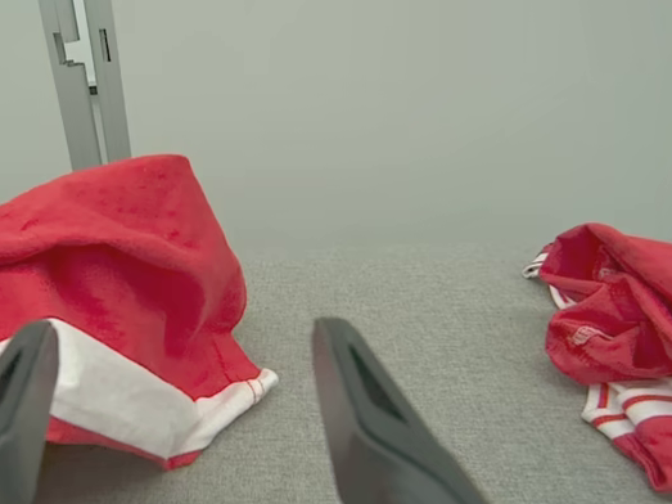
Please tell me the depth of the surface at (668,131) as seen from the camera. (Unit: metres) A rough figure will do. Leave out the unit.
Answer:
0.81
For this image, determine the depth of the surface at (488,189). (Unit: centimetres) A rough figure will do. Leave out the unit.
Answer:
81
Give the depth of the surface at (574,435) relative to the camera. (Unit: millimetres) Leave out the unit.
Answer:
305
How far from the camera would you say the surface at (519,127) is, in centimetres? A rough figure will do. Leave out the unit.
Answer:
78
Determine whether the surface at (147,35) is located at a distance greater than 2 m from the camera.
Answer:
no
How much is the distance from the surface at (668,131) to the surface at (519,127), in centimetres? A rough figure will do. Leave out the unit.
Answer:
16
